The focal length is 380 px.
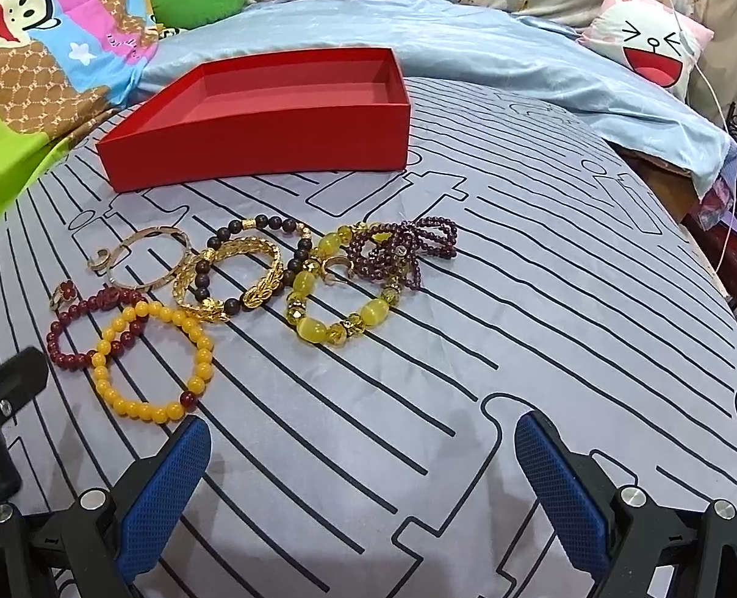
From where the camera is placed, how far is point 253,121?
22.2 cm

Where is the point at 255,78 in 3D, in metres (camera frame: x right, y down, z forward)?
(-0.139, -0.277, 0.398)

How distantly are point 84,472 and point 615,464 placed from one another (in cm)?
22.5

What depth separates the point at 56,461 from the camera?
11.6 centimetres

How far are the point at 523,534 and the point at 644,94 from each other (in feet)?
2.631

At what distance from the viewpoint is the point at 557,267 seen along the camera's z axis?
0.642ft

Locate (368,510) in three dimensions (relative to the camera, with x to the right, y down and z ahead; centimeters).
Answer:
(0.0, 7.3, 11.6)

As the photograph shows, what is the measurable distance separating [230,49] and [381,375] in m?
0.591

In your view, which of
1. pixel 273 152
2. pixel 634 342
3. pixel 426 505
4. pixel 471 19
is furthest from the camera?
pixel 471 19

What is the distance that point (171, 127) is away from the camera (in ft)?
0.715

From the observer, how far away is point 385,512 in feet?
0.379

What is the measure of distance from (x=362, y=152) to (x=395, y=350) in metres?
0.149

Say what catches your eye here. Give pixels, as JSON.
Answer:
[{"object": "dark bead bracelet", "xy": [263, 224]}]

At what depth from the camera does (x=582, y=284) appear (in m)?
0.187

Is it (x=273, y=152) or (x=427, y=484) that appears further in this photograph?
(x=273, y=152)

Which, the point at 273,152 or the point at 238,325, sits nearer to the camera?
the point at 238,325

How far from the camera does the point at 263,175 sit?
25.7 cm

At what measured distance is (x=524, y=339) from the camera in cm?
16.4
